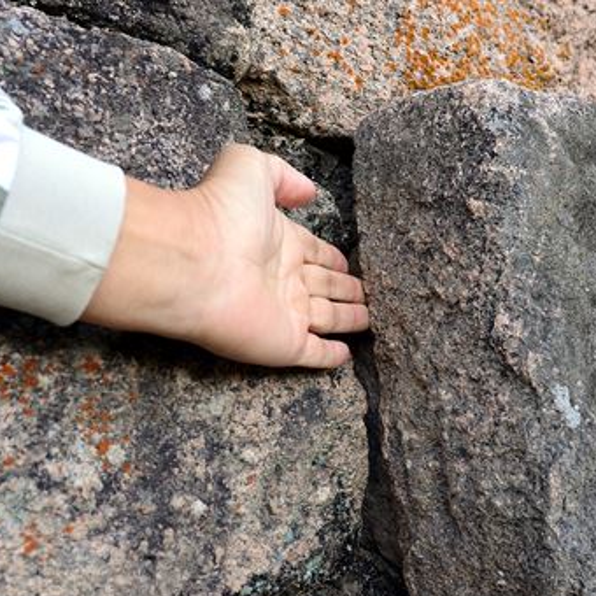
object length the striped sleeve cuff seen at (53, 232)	0.104 meters
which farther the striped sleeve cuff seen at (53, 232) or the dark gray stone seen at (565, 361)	the dark gray stone
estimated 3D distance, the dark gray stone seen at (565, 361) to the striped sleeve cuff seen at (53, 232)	0.367 meters
